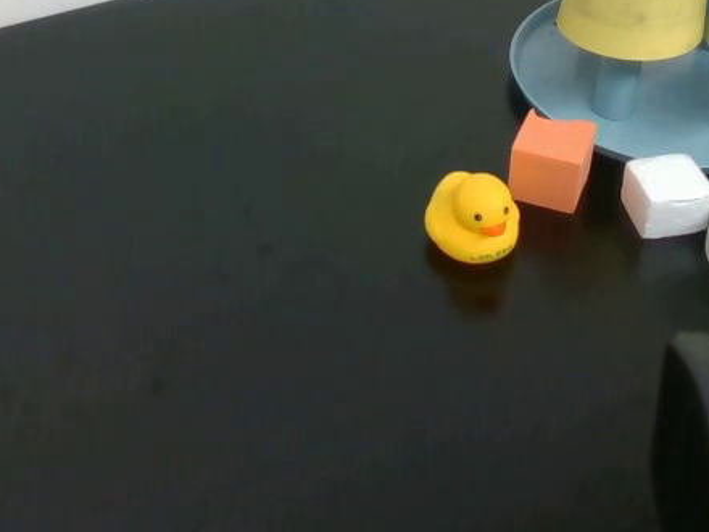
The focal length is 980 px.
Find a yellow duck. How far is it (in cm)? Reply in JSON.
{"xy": [472, 218], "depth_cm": 47.7}
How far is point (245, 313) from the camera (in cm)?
46.4
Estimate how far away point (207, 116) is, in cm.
58.6
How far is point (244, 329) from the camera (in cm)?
45.6
